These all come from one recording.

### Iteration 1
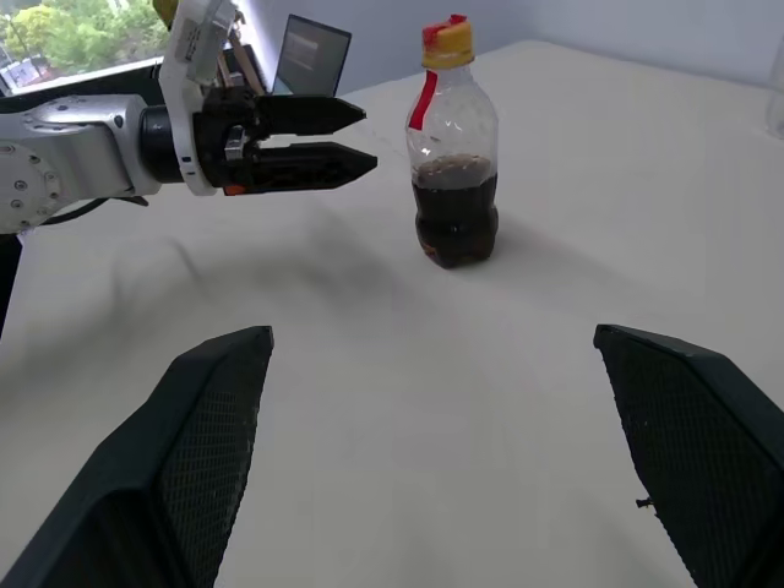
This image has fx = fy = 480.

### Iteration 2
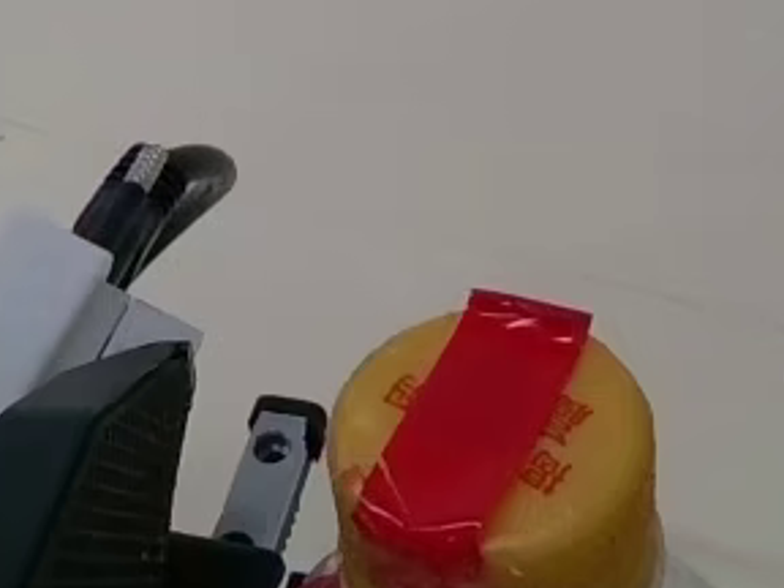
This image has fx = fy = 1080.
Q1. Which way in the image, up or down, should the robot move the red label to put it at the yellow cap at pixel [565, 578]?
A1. Down.

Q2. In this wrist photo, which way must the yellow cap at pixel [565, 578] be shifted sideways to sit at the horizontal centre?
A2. Left.

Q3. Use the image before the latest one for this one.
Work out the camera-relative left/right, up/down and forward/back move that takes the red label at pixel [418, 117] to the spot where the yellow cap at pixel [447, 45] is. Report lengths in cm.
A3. 1.5 cm right, then 2.9 cm up, then 3.1 cm back.

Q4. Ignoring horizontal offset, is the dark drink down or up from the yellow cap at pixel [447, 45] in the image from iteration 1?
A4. Down.

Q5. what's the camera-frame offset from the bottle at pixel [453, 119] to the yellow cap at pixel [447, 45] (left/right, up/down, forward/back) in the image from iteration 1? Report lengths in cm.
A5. 0.7 cm left, then 3.3 cm up, then 2.5 cm back.

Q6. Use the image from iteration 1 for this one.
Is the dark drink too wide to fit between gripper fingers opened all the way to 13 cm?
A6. No.

